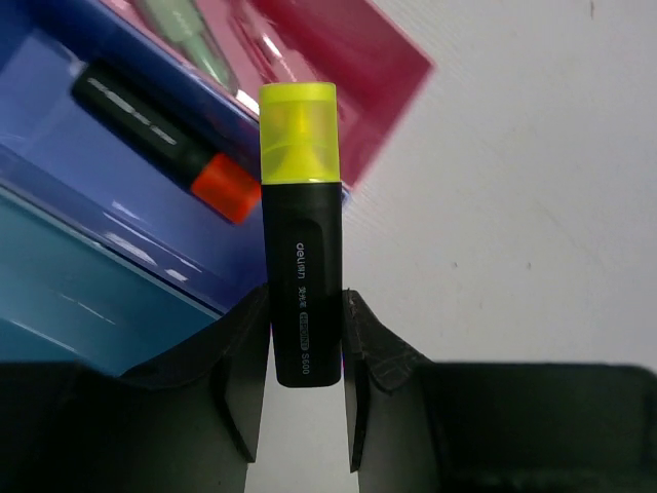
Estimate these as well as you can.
### Which is the more distant of the blue tray seen at 72,195 and pixel 656,159?
pixel 656,159

### Depth reading at the yellow-capped highlighter seen at 301,293, in inches? Number only.
5.2

### camera to the pink tray seen at 354,62 distance pls
Give it in inches. Number only.
8.8

### camera to the orange-capped highlighter seen at 164,128 distance pls
Give it in inches. Number only.
8.1

### Which is the more distant of pixel 76,296 and pixel 163,382?
pixel 76,296

### Is it pixel 399,17 or pixel 613,100 that's farther from the camera?
pixel 613,100

### Identify the one closer to the camera: pixel 136,223 or pixel 422,228.
pixel 136,223

### How long would a straight line from the yellow-capped highlighter seen at 301,293 to the orange-capped highlighter seen at 164,128 be, in inches? Number only.
5.1

